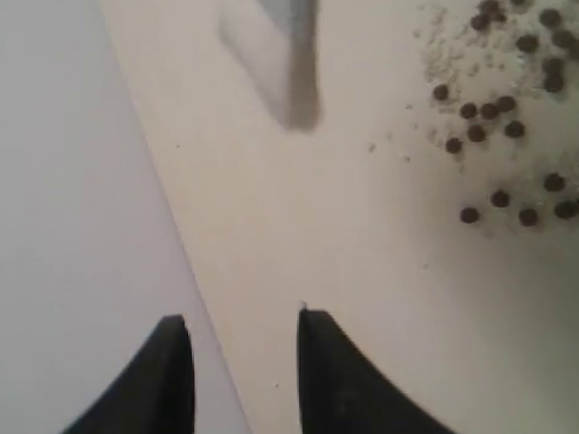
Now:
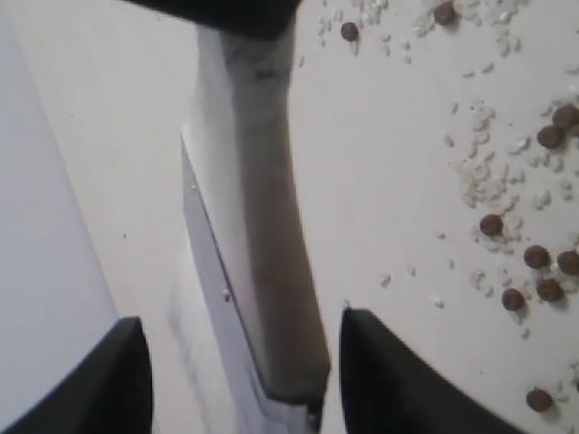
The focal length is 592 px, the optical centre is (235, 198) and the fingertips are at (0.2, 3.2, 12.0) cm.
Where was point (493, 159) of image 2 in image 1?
[444, 44]
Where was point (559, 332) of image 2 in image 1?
[481, 163]
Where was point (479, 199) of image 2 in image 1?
[434, 74]
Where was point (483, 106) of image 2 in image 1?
[438, 5]
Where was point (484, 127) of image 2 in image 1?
[439, 21]
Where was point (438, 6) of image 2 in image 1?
out of view
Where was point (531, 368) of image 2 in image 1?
[464, 193]
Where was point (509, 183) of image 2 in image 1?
[453, 60]
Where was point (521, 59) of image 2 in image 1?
out of view
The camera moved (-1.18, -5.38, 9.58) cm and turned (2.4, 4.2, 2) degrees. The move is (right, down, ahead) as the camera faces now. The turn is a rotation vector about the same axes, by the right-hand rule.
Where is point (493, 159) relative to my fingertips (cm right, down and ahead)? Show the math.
In image 1: (444, 44)
Lens distortion: small
With the camera's turn undone = (444, 44) rotated by (-2.4, -4.2, -2) degrees = (390, 67)
Shift in x = 390 - 493 = -103 px
Pixels from centre = 390 - 235 = 155 px
Depth = (focal length * move right - pixels from centre * move ahead) / shift = (592 * (-1.18) - 155 * 9.58) / (-103) = (-698.56 - 1484.9) / (-103) = -2183.46 / (-103) = 21.2 cm
Right of the camera = (x - centre x) * depth / focal length = (493 - 235) * 21.2 / 592 = 9.2 cm
Down from the camera = (y - centre y) * depth / focal length = (159 - 198) * 21.2 / 592 = -1.4 cm
Offset = (right, down, depth) - fingertips = (9.2, -1.4, 21.2) - (0.2, 3.2, 12.0) = (9.0, -4.6, 9.2) cm
Between the fingers? no
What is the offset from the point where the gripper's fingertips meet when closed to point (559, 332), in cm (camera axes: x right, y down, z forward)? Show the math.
In image 1: (481, 163)
Lens distortion: small
With the camera's turn undone = (481, 163) rotated by (-2.4, -4.2, -2) degrees = (430, 181)
Shift in y = 181 - 332 = -151 px
Pixels from centre = 181 - 198 = -17 px
Depth = (focal length * move down - pixels from centre * move ahead) / shift = (592 * (-5.38) - (-17) * 9.58) / (-151) = (-3184.96 - (-162.86)) / (-151) = -3022.1 / (-151) = 20.0 cm
Right of the camera = (x - centre x) * depth / focal length = (559 - 235) * 20.0 / 592 = 10.9 cm
Down from the camera = (y - centre y) * depth / focal length = (332 - 198) * 20.0 / 592 = 4.5 cm
Offset = (right, down, depth) - fingertips = (10.9, 4.5, 20.0) - (0.2, 3.2, 12.0) = (10.7, 1.3, 8.0) cm
Between the fingers? no
